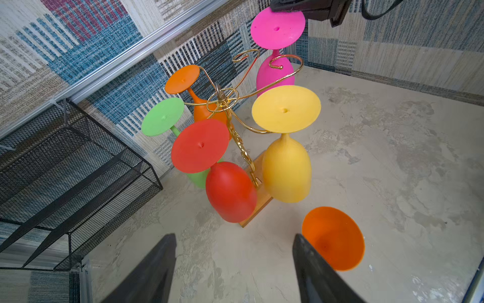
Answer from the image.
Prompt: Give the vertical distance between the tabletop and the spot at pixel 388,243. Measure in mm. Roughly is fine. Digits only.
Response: 0

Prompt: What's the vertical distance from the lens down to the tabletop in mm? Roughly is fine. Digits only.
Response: 482

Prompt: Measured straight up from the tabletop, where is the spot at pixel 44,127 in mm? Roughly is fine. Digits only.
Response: 358

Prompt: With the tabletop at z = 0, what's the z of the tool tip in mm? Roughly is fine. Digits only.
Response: 382

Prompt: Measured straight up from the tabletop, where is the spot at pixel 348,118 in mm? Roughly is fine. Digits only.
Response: 0

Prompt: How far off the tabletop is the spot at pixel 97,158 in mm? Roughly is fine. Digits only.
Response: 203

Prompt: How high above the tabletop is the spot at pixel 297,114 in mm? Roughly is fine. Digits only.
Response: 337

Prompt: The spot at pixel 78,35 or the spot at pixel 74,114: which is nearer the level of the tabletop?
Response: spot at pixel 74,114

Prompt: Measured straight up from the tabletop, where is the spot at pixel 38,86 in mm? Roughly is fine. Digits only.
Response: 414

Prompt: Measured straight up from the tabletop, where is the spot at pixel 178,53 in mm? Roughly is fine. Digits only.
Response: 297

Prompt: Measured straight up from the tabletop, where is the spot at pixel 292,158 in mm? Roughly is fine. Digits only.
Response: 266

